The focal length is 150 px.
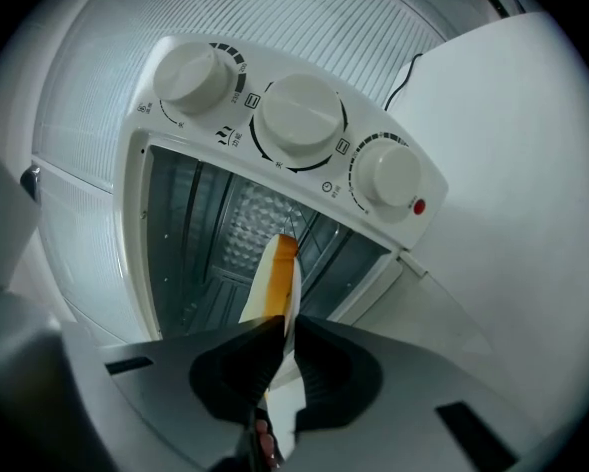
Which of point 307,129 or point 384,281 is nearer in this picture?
point 307,129

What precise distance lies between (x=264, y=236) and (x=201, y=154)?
304 millimetres

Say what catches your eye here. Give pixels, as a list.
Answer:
- food [280,270]

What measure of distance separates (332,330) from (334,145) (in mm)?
105

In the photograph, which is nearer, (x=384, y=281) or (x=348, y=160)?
(x=348, y=160)

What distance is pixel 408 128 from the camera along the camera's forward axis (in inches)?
2.96

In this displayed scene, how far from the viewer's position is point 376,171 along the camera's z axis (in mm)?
77

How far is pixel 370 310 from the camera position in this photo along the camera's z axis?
141mm

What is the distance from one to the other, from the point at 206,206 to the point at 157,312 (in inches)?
8.36

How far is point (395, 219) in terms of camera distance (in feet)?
0.335

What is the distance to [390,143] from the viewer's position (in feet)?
0.250

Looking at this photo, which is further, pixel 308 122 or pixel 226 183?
pixel 226 183

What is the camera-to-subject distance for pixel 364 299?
14.2 cm

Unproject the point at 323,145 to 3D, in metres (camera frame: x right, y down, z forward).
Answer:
(0.016, -0.048, 0.073)

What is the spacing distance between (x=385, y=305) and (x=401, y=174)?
12.1 cm

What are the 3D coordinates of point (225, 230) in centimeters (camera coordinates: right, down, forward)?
(-16.8, -1.4, 34.8)

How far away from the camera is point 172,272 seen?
0.169 metres

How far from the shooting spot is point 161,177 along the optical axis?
9.9 centimetres
